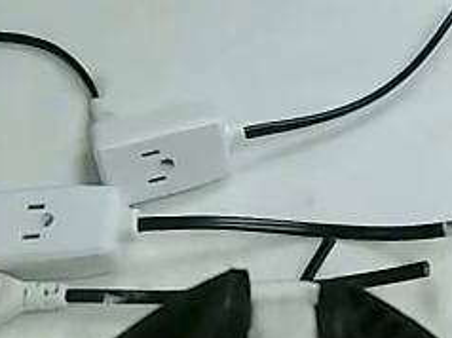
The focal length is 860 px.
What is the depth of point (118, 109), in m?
0.377
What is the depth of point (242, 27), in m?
0.405
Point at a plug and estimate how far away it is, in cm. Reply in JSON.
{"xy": [169, 150], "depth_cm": 32.4}
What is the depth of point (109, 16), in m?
0.421
